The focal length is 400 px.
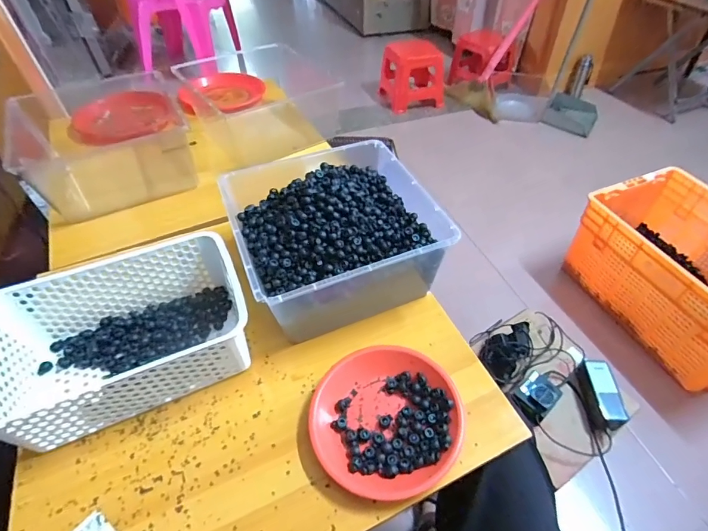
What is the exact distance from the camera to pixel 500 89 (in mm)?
2443

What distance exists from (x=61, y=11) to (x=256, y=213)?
2.318 m

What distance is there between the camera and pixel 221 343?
51.8 centimetres

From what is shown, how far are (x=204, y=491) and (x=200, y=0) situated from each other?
2.684 metres

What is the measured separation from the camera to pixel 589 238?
1189mm

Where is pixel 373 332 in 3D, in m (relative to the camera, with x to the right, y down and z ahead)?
(0.034, 0.108, 0.646)

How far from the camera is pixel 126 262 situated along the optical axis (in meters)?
0.609

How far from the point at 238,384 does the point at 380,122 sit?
6.137 ft

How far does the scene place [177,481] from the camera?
0.505 m

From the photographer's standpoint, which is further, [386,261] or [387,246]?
[387,246]

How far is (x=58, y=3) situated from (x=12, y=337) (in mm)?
2326

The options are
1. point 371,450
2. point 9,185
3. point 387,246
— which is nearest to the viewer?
point 371,450

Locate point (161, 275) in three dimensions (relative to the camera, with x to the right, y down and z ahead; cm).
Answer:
(-29.3, 1.5, 64.5)

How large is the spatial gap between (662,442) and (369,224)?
0.966 meters

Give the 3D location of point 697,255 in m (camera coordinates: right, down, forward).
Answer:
(1.197, -0.035, 1.301)

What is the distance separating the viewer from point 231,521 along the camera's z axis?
0.473 meters

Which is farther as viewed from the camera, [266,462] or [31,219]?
[31,219]

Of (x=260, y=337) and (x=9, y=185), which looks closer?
(x=260, y=337)

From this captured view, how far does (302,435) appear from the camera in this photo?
1.748 feet

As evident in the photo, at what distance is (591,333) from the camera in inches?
52.09

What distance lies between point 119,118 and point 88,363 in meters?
0.791

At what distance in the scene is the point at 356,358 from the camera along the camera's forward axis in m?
0.581

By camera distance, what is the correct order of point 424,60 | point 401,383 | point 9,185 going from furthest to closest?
point 424,60 > point 9,185 > point 401,383
